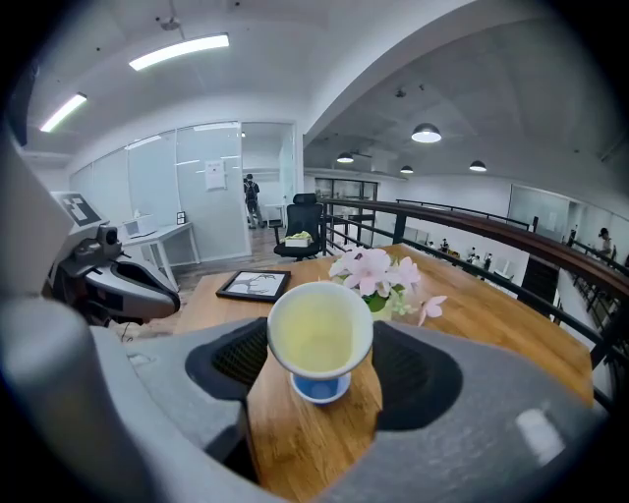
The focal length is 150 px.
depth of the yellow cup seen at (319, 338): 9.1 cm
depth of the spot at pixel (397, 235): 96.1 cm
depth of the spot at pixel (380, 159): 463.9 cm
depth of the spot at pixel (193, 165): 185.4 cm
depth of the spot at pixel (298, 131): 227.0 cm
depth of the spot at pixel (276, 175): 424.8 cm
